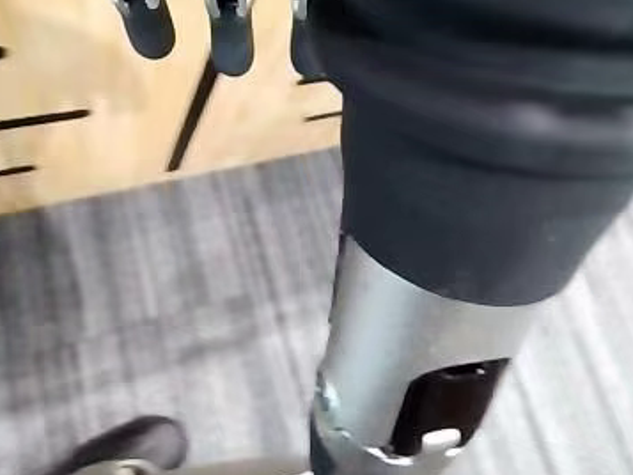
the point at (x=217, y=210) depth - 66.7 centimeters
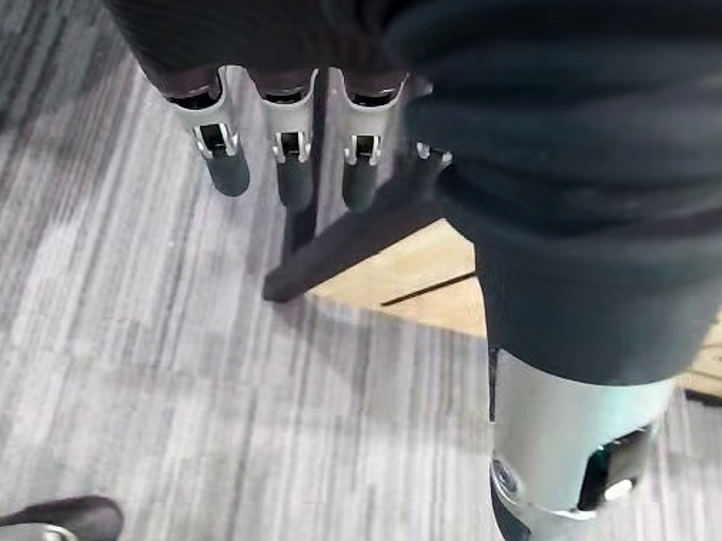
the point at (x=415, y=411) depth - 73.4 centimeters
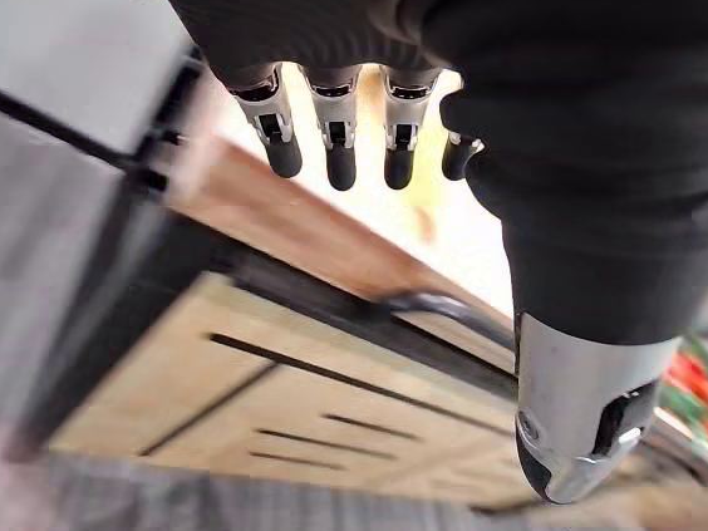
the point at (x=568, y=139) depth - 5.2 centimeters
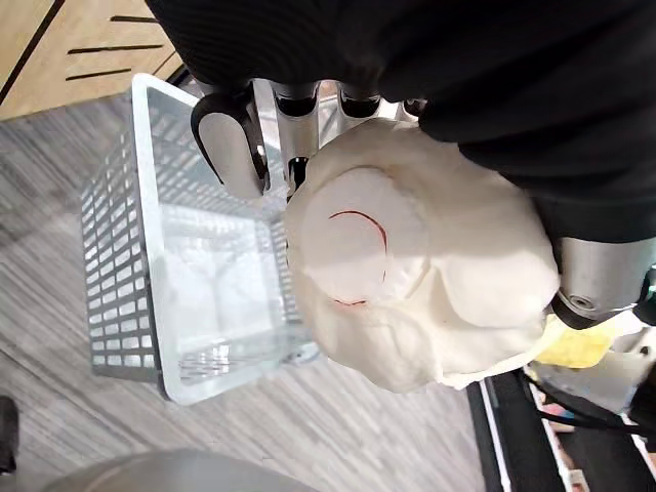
the point at (x=616, y=300) depth - 8.2 centimeters
